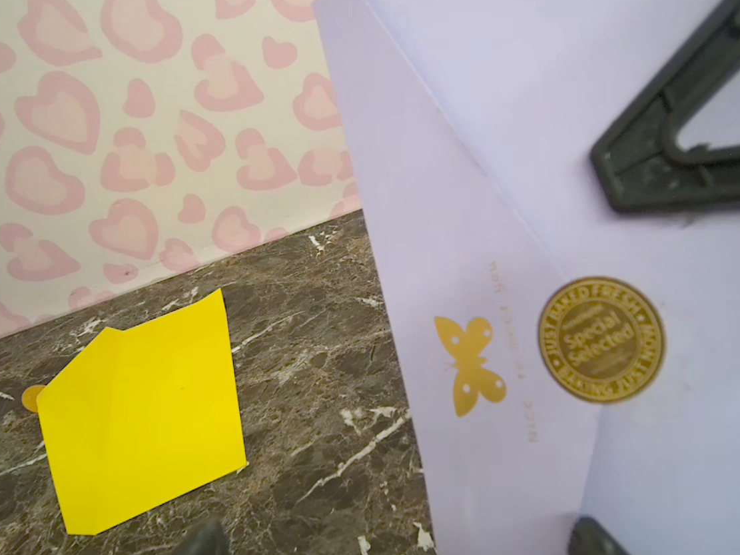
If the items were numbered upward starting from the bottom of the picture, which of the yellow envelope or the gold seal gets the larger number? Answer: the gold seal
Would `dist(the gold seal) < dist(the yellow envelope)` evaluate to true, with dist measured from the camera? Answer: yes
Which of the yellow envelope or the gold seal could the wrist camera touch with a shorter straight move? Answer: the gold seal
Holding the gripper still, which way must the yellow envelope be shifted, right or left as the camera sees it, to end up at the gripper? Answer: right
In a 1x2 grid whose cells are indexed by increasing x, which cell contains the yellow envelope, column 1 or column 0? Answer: column 0
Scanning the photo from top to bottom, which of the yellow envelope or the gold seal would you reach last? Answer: the yellow envelope
